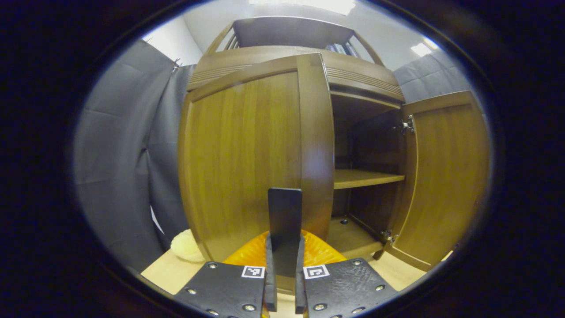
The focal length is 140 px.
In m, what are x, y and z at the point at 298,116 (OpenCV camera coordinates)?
(0.018, -0.056, 0.149)

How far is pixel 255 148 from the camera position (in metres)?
0.167

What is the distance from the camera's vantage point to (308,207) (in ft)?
0.467

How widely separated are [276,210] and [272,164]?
0.220 ft

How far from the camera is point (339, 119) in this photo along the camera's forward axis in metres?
0.534

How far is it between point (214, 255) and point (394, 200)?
519 mm

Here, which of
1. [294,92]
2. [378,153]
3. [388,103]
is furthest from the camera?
[378,153]

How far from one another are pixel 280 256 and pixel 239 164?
13.0 centimetres

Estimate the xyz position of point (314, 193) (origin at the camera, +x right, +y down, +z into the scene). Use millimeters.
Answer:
(33, 38, 141)

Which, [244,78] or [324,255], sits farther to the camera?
[244,78]

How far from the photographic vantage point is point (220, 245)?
0.200 meters

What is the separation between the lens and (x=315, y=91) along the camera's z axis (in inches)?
5.36

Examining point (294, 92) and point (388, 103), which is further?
point (388, 103)

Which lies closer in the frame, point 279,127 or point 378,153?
point 279,127

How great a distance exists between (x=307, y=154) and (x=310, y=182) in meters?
0.033

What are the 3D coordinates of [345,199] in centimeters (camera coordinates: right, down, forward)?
(31.6, 22.1, 63.6)

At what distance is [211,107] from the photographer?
18.7 centimetres

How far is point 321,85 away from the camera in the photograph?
132mm

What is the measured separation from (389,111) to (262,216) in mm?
460

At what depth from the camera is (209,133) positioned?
189 millimetres

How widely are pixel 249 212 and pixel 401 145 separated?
0.430 metres

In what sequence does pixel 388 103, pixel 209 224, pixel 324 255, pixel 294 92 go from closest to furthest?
pixel 324 255 < pixel 294 92 < pixel 209 224 < pixel 388 103

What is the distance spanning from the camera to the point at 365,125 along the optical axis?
488mm
